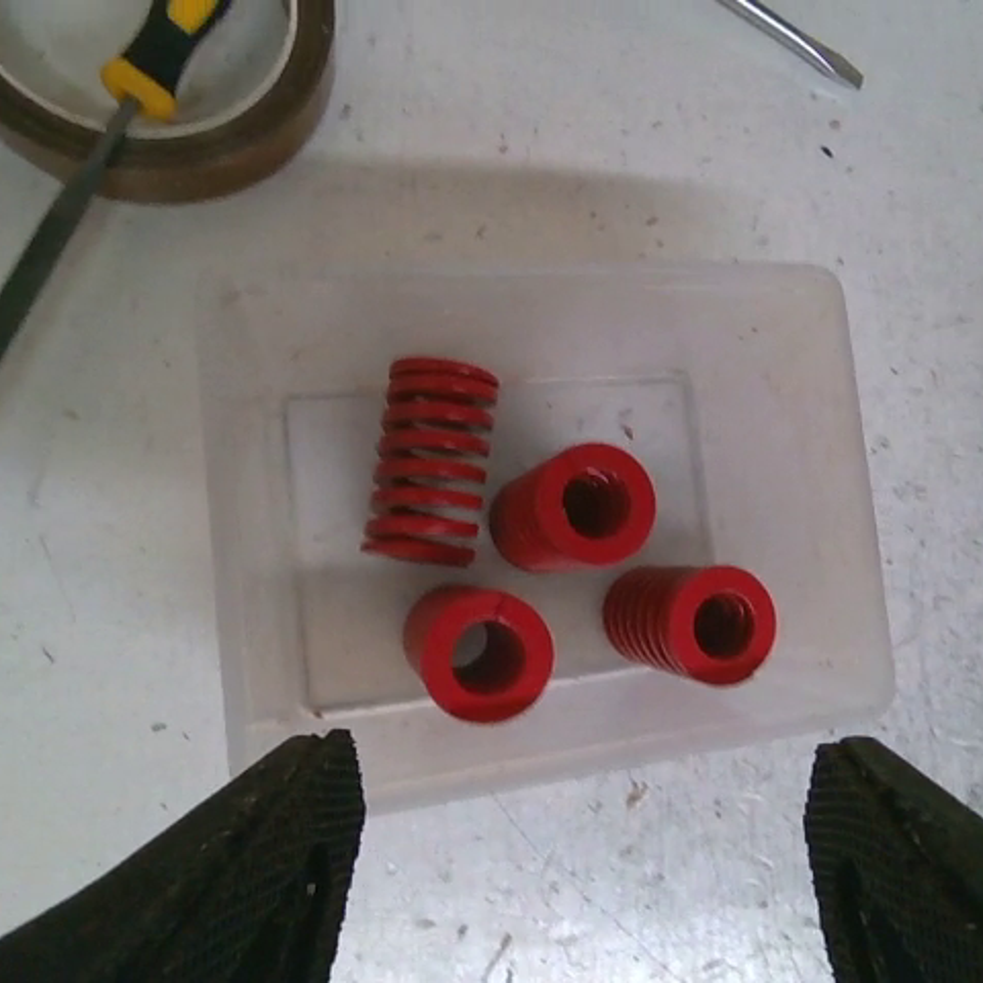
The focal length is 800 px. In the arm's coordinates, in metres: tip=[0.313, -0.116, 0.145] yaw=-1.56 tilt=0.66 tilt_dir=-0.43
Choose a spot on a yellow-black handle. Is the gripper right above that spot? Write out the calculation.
Yellow-black handle: at (146, 72)
Going straight down, the gripper lands at: (478, 709)
Error right in the image ≈ -0.081 m
Error up in the image ≈ 0.154 m
Image right, in the arm's axes = (cos(yaw), sin(yaw)) = (cos(-1.56), sin(-1.56)) = (0.011, -1.000)
Image up, in the arm's axes = (-sin(yaw), cos(yaw)) = (1.000, 0.011)
Move = error right * image right + error up * image up = -0.081 * (0.011, -1.000) + 0.154 * (1.000, 0.011) = (0.153, 0.083) m
Target = tip + move = (0.313, -0.116) + (0.153, 0.083) = (0.466, -0.033) m
Distance to move = sqrt(0.153^2 + 0.083^2) = 0.174 m
Lined up (within 0.02 m)? 0.174 >= 0.02, so no
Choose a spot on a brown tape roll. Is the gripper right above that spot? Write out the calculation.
Brown tape roll: at (228, 158)
Going straight down, the gripper lands at: (478, 709)
Error right in the image ≈ -0.063 m
Error up in the image ≈ 0.139 m
Image right, in the arm's axes = (cos(yaw), sin(yaw)) = (cos(-1.56), sin(-1.56)) = (0.011, -1.000)
Image up, in the arm's axes = (-sin(yaw), cos(yaw)) = (1.000, 0.011)
Move = error right * image right + error up * image up = -0.063 * (0.011, -1.000) + 0.139 * (1.000, 0.011) = (0.138, 0.065) m
Target = tip + move = (0.313, -0.116) + (0.138, 0.065) = (0.451, -0.051) m
Distance to move = sqrt(0.138^2 + 0.065^2) = 0.153 m
Lined up (within 0.02 m)? 0.153 >= 0.02, so no
